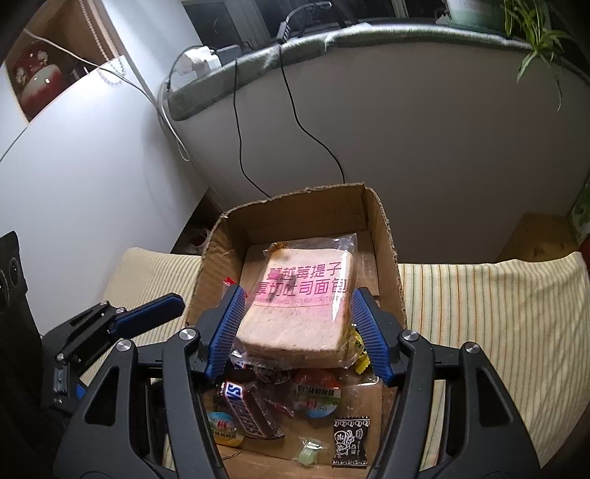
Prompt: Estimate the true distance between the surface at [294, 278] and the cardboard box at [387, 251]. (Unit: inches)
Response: It comes to 3.0 in.

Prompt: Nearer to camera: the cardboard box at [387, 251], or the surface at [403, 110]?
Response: That would be the cardboard box at [387, 251].

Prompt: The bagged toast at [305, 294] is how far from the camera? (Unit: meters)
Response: It's 0.162 m away.

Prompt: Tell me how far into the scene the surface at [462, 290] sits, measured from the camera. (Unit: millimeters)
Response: It's roughly 167 mm from the lens.

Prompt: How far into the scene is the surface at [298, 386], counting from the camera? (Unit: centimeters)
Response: It's about 14.8 cm away.

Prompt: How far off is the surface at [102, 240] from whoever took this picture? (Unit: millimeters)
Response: It's about 372 mm away.

